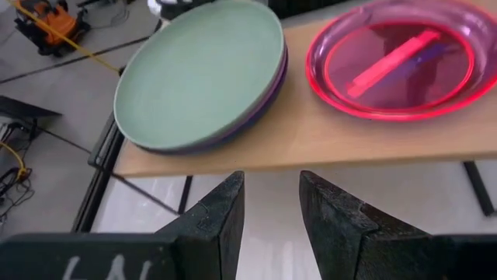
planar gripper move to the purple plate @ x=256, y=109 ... Left 0.5 cm, up 0.6 cm
